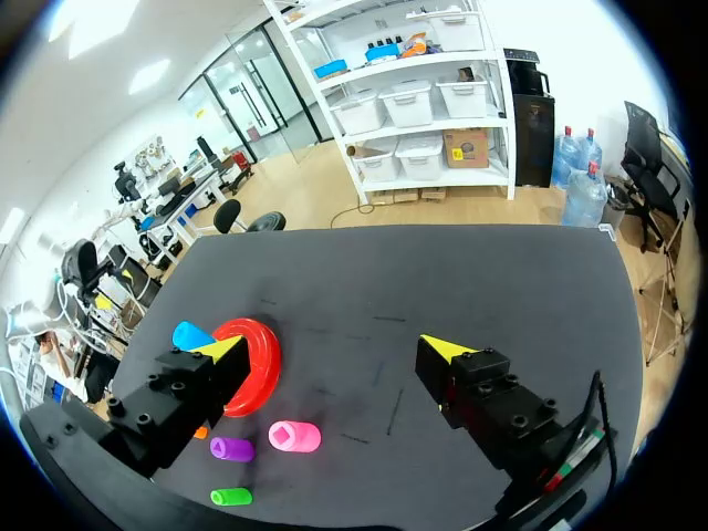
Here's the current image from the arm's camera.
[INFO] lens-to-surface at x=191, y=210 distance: 363.5 centimetres.
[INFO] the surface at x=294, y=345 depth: 32.4 centimetres.
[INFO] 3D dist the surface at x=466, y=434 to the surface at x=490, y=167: 164.6 centimetres.
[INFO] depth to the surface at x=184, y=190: 160.0 centimetres.
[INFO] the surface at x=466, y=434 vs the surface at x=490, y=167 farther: The surface at x=490, y=167.
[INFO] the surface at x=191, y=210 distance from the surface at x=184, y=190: 250.2 centimetres.
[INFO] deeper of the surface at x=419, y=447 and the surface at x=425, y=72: The surface at x=425, y=72.
